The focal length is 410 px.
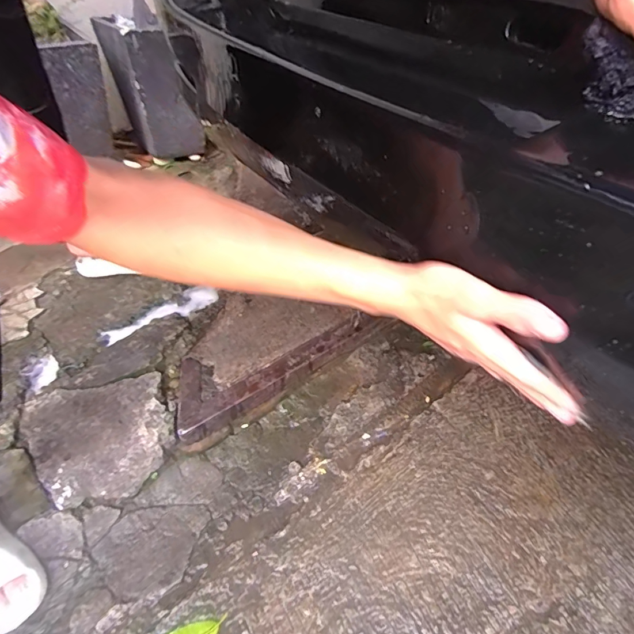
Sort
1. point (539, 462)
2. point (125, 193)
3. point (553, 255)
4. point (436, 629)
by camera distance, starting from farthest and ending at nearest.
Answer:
1. point (539, 462)
2. point (436, 629)
3. point (553, 255)
4. point (125, 193)

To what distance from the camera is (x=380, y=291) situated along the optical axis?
308 mm

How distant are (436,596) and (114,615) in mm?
569

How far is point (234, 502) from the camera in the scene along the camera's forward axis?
855 millimetres

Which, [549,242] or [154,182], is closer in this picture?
[154,182]

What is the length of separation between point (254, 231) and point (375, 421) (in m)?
0.742

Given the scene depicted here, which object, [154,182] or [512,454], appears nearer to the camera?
[154,182]

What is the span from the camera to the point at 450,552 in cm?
76.8

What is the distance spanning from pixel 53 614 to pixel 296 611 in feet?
1.393

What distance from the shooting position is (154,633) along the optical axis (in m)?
0.717

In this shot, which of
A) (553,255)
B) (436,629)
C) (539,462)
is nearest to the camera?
(553,255)

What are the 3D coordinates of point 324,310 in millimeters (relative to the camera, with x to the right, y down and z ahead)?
(23, -16, 1074)

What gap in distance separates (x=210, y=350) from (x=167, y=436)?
0.219 m

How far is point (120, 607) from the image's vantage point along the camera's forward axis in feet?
2.434

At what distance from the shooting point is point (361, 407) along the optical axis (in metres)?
0.977

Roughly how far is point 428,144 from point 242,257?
216mm

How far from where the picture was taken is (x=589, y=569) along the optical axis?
740 mm

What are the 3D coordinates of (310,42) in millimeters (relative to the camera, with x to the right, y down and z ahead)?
(-6, -330, 497)

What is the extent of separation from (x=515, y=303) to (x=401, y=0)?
12.52 inches

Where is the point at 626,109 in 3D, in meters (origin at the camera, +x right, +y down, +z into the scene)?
(0.180, -0.121, 0.225)

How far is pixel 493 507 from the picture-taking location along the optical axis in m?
0.814

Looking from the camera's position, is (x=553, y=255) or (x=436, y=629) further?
(x=436, y=629)

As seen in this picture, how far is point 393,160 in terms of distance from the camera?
1.361 ft
